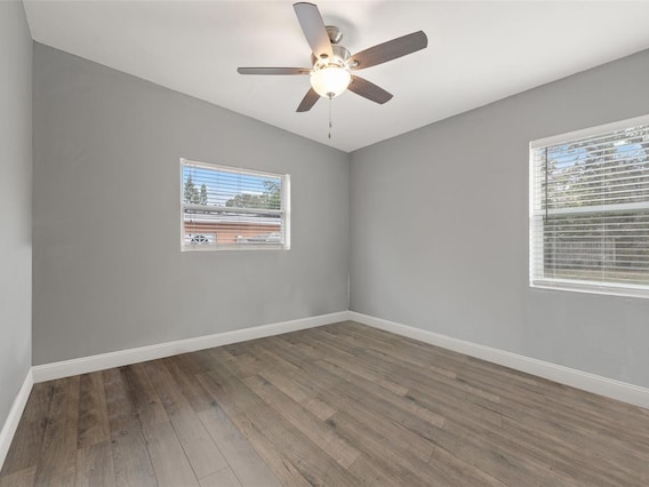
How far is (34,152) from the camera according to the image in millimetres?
2470

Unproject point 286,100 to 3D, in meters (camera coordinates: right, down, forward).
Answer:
(-0.41, -1.50, 3.25)

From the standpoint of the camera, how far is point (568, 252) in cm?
277

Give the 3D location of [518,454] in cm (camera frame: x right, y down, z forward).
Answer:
(109, 119, 182)

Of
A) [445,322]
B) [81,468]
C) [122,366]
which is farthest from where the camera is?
[445,322]

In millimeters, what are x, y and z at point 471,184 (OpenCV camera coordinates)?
(1499, -605, 3293)

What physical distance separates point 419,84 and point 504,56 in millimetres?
655

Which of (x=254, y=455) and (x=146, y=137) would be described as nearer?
(x=254, y=455)

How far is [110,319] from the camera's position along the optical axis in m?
2.81

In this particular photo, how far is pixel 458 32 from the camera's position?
2192mm

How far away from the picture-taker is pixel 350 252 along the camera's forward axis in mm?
4716

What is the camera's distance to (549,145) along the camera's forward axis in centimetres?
284

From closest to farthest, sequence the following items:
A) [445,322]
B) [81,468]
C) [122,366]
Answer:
[81,468] → [122,366] → [445,322]

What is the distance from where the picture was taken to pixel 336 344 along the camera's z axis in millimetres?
3585

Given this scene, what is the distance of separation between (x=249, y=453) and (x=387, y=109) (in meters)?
3.22

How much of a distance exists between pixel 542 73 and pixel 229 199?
3.16m

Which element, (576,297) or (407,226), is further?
(407,226)

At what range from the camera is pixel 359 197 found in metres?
4.56

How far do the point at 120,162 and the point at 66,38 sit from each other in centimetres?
102

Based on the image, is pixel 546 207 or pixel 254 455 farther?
pixel 546 207

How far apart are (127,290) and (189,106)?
78.4 inches

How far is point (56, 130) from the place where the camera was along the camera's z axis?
2563 mm

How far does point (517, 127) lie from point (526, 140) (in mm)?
151
